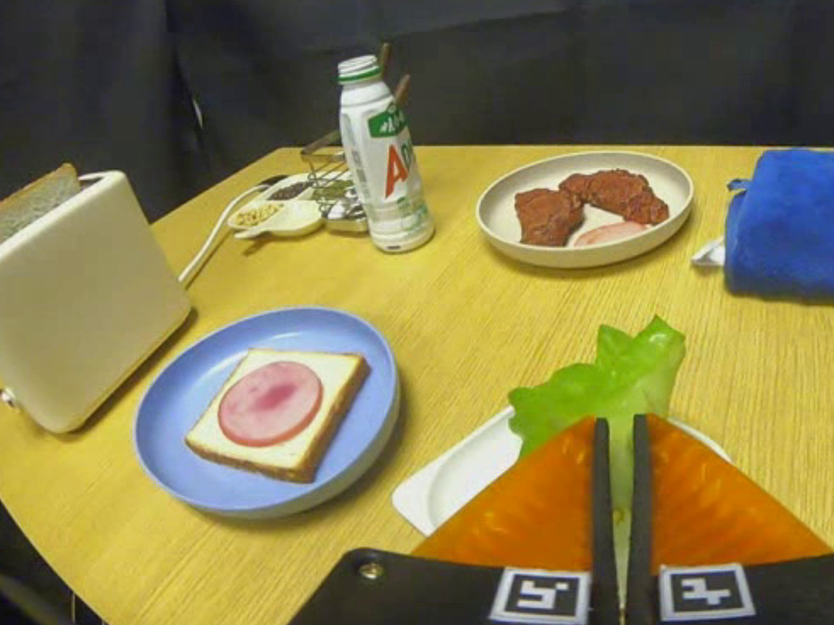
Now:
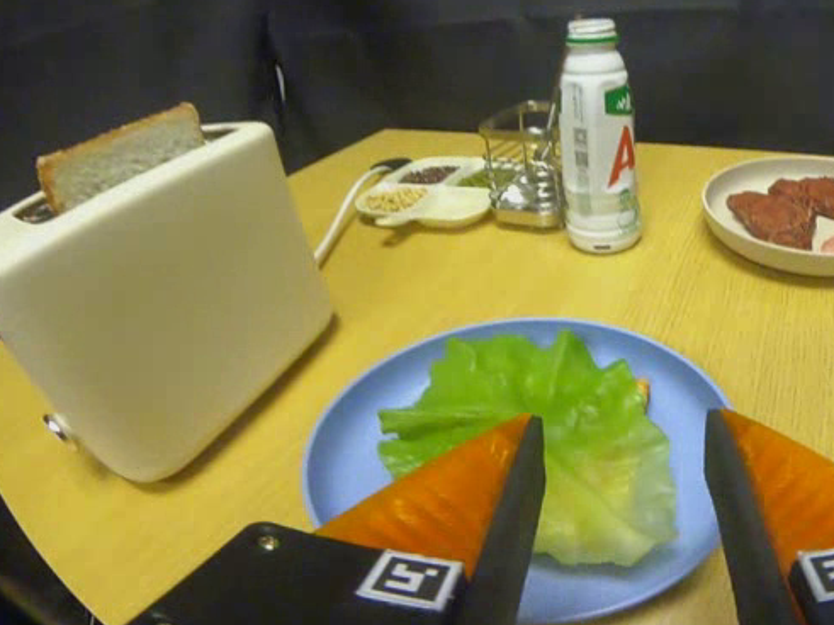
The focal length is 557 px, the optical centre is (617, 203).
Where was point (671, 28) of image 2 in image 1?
[505, 34]
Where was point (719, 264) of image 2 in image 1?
[484, 258]
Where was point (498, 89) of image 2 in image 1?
hidden
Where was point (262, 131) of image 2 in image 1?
[117, 177]
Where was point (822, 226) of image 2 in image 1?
[593, 218]
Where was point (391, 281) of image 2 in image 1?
[241, 282]
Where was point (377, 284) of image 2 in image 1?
[231, 285]
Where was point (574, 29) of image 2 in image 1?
[343, 69]
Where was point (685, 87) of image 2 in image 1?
[520, 89]
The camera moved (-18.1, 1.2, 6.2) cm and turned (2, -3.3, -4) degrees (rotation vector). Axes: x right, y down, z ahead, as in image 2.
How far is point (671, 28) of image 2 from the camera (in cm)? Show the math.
Match in image 1: (505, 34)
Lens distortion: too large to triangulate
Depth by eye ≈ 74.0 cm
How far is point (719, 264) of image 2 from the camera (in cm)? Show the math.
Match in image 1: (484, 258)
Lens distortion: too large to triangulate
Depth by eye ≈ 44.8 cm
